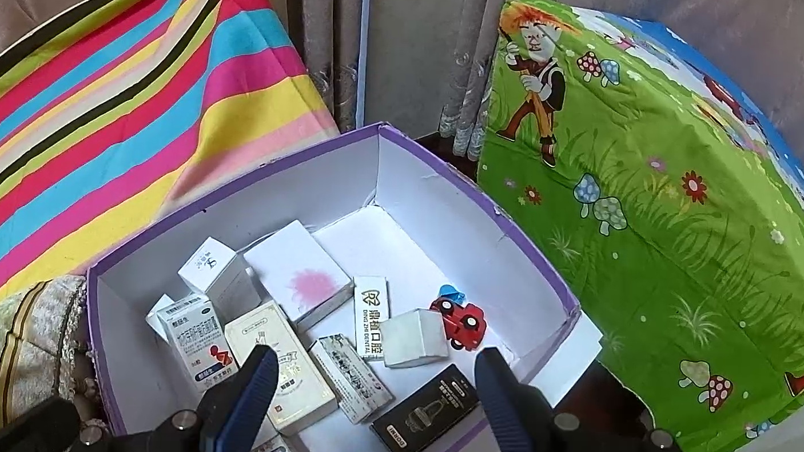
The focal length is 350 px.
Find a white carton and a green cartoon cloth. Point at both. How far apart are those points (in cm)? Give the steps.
White carton: at (300, 276), depth: about 31.1 cm
Green cartoon cloth: at (652, 184), depth: about 33.0 cm
Difference across the image: about 42.2 cm
Depth difference = 33.0 - 31.1 = 1.9 cm
Distance = sqrt(difference across the image^2 + depth difference^2) = sqrt(42.2^2 + 1.9^2) = 42.2 cm
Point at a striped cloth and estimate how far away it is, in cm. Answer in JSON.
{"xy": [172, 80], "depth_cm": 34.0}
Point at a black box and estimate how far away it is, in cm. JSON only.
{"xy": [436, 406], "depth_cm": 25.1}
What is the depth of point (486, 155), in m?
0.587
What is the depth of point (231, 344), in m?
0.255
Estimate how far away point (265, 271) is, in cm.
31.1
